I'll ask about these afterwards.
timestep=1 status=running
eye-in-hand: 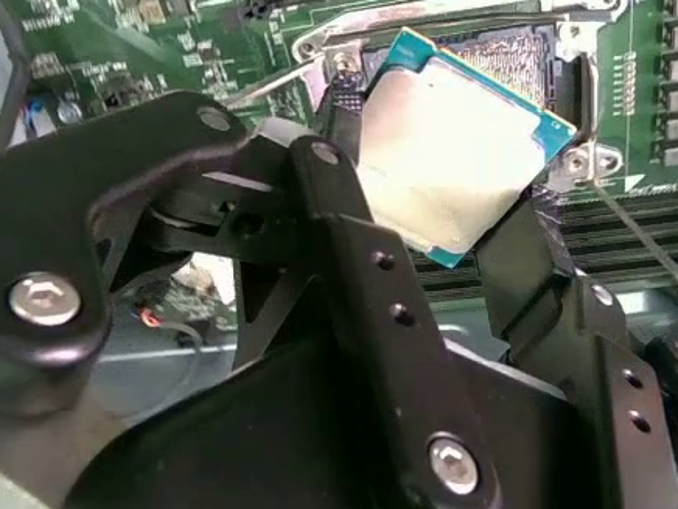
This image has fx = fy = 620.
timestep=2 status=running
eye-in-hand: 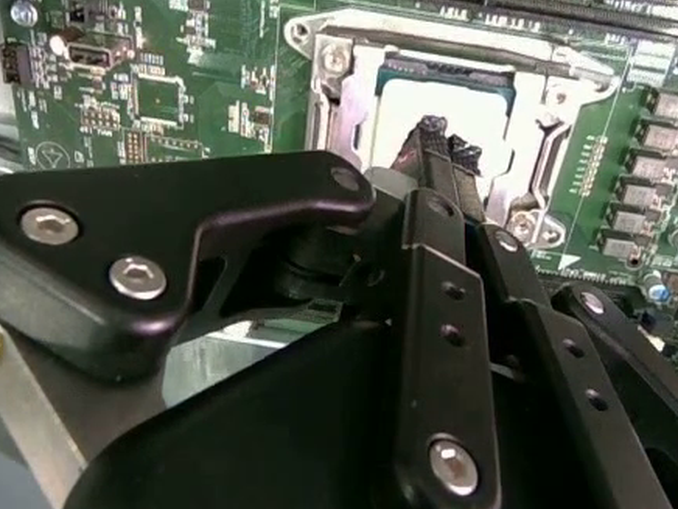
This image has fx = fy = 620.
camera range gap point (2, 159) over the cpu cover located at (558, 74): 0.068 metres
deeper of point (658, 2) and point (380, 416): point (658, 2)
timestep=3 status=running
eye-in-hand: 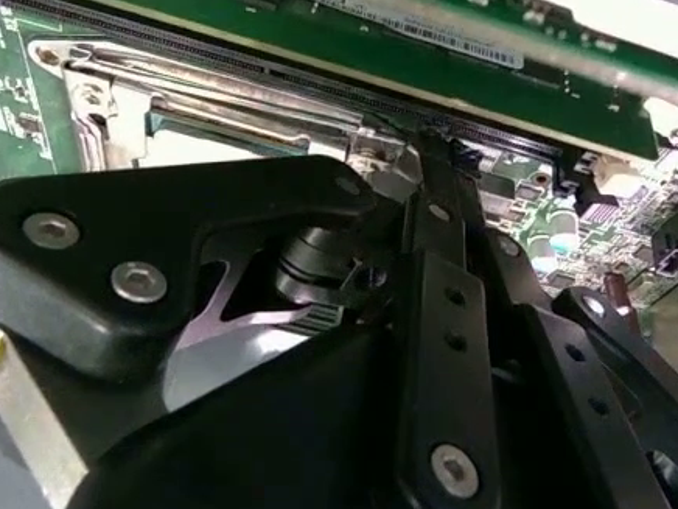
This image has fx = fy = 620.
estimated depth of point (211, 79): 0.143 metres
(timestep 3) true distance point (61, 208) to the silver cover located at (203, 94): 0.076 metres
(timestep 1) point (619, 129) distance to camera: 0.198 metres
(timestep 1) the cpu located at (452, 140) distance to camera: 0.136 metres
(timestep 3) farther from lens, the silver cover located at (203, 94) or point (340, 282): the silver cover located at (203, 94)
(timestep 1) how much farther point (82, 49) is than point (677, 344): 0.093 metres
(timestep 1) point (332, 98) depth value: 0.134 metres
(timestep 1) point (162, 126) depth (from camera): 0.096 metres
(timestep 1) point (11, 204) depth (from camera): 0.072 metres
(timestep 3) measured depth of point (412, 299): 0.086 metres
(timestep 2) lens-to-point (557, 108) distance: 0.182 metres
